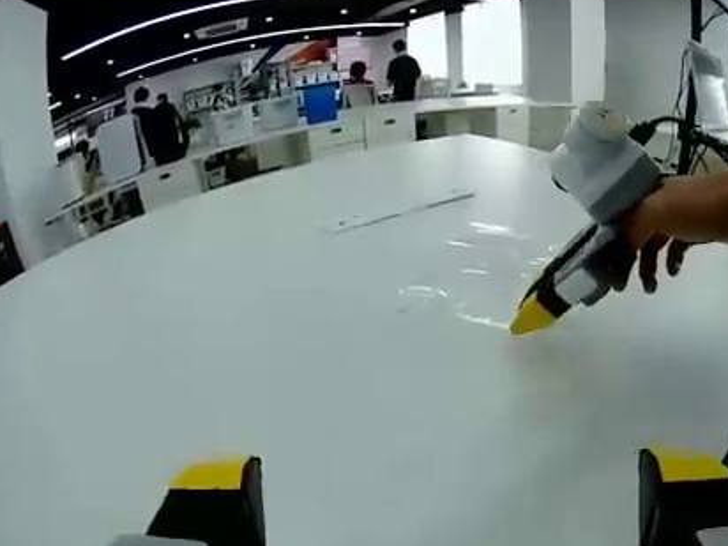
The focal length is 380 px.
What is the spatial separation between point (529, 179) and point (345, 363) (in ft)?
2.222

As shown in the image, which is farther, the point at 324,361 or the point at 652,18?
the point at 652,18

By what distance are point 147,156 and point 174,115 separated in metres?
0.311

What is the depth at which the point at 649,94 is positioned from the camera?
11.562 ft

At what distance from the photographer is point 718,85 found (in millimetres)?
612

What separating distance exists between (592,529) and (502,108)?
376.5 centimetres

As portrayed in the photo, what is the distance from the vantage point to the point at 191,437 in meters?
0.286

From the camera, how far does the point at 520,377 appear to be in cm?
28.9

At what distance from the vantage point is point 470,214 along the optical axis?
63.0 centimetres

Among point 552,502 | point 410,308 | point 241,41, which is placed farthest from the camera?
point 241,41

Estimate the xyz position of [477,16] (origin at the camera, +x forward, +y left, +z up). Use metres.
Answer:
(5.188, -1.682, 4.485)

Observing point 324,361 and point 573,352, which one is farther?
point 324,361

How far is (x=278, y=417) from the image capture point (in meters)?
0.297

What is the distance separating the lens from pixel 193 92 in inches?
234.96

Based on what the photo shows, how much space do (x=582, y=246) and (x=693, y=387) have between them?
0.169 m

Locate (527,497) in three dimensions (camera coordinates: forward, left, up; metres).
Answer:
(0.193, -0.098, -0.146)

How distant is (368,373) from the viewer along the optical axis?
33.0 cm

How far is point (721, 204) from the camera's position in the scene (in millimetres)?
158

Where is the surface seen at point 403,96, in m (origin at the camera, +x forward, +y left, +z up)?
(4.293, -0.403, 2.194)

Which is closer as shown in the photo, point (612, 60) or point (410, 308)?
point (410, 308)

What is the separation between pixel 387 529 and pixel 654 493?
184 mm

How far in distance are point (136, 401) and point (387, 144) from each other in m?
2.656

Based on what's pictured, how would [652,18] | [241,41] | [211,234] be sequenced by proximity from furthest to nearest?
[241,41] > [652,18] > [211,234]
